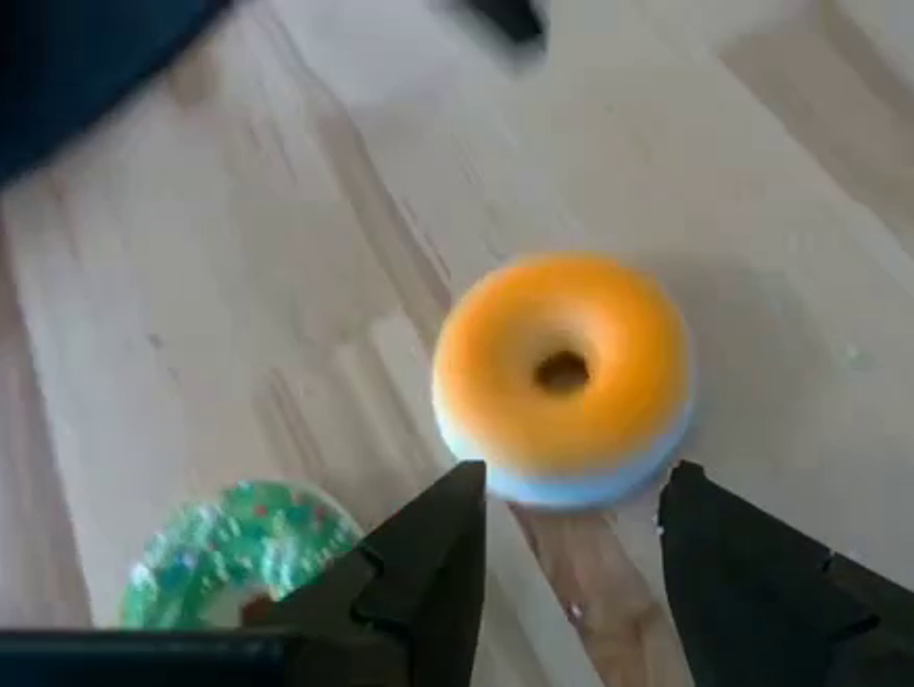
Scanning the photo bottom row first and moving up, which gets encountered earlier, the small green donut near (241, 550) or the tiny yellow donut near (562, 356)?
the small green donut

If this photo were rotated a quarter turn anticlockwise, which part would the small green donut near (241, 550) end up in, top or bottom?
bottom

Which way, left or right in the camera view, would the small green donut near (241, 550) need to slide to close the horizontal gap with the tiny yellow donut near (562, 356)?
right

